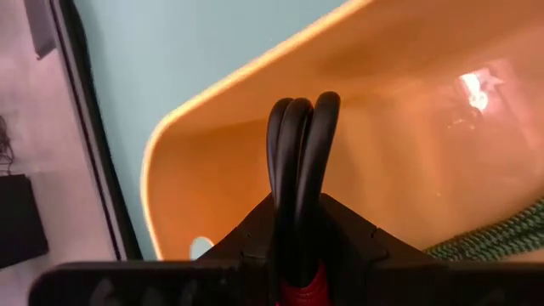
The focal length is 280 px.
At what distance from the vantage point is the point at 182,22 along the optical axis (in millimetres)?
195

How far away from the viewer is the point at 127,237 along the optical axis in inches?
9.12

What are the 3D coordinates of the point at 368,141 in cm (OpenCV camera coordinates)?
(5.0, -0.7, 14.5)

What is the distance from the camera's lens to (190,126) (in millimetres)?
114

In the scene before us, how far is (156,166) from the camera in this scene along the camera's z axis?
0.113 meters

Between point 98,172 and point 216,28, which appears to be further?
point 98,172

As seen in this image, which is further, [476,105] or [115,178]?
[115,178]

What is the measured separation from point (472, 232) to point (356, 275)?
0.312 ft

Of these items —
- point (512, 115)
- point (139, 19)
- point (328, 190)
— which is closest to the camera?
point (512, 115)

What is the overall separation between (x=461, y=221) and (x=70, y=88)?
0.310 m

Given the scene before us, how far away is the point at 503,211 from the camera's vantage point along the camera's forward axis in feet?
0.401

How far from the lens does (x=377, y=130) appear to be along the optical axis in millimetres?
143

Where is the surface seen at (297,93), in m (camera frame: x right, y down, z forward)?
(0.010, -0.026, 0.117)

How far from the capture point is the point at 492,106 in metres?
0.121

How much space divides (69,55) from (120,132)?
8.7 cm

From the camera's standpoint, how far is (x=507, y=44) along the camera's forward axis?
4.60 inches

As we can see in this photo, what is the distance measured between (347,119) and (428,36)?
55 millimetres
